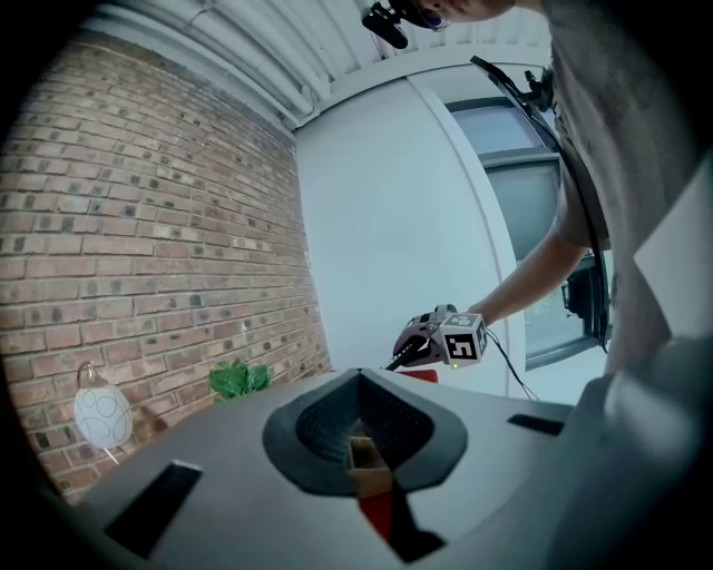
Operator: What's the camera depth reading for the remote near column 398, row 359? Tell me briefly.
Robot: Approximately 371 millimeters.
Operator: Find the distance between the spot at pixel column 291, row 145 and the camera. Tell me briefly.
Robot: Roughly 1115 millimeters.
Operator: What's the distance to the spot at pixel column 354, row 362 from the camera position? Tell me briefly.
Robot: Close to 1020 millimeters.
